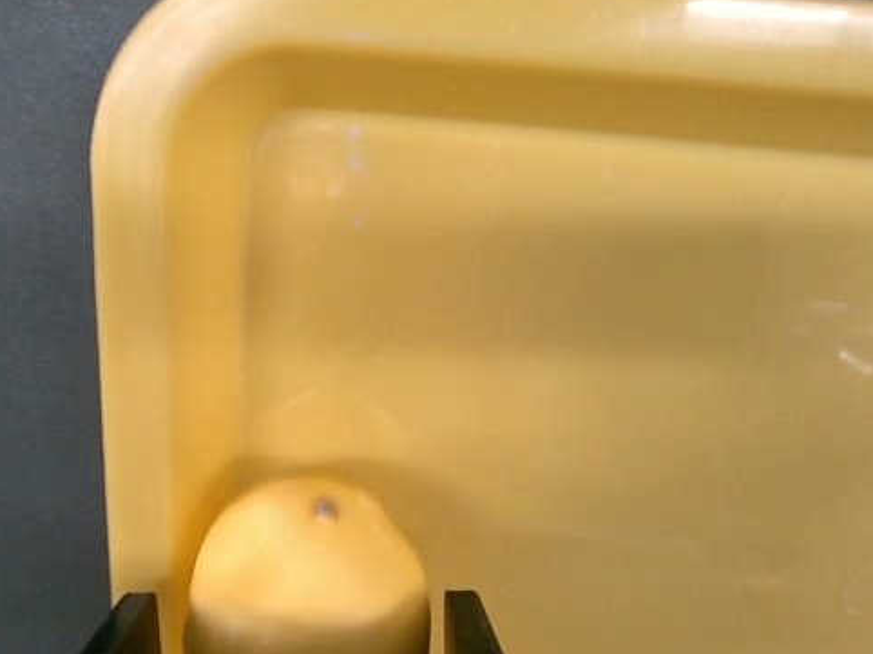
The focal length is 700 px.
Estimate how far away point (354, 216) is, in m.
0.157
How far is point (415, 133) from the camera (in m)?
0.151
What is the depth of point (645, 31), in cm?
12.6
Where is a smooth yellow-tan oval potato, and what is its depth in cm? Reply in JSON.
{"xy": [308, 589], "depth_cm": 14.0}
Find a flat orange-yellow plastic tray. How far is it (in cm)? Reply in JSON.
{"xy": [522, 218], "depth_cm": 15.6}
